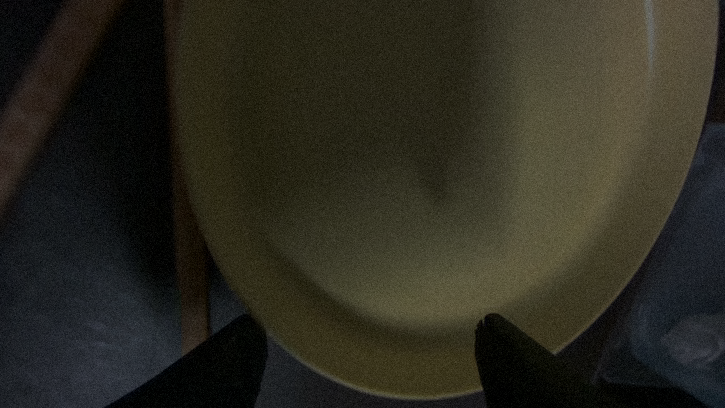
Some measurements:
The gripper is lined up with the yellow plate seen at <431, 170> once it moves 1 in to the right and 1 in up.
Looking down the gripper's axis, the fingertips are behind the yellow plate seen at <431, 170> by 2 in.
